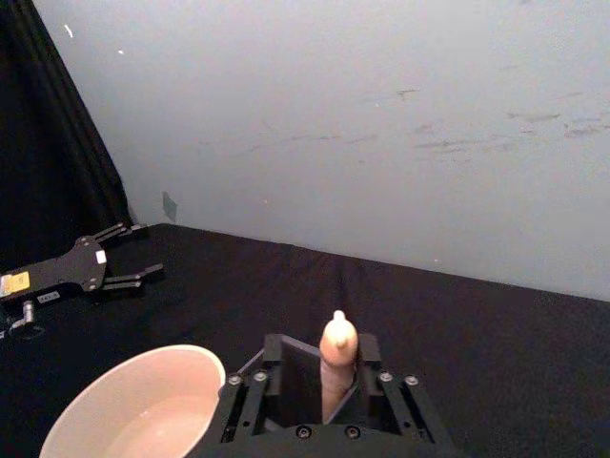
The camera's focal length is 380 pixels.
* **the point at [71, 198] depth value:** 93.7 cm
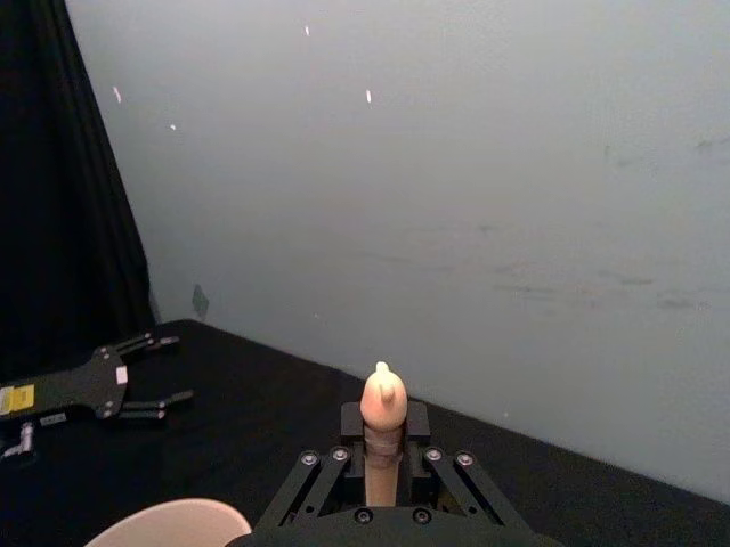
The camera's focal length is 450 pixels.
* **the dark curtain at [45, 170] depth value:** 87.9 cm
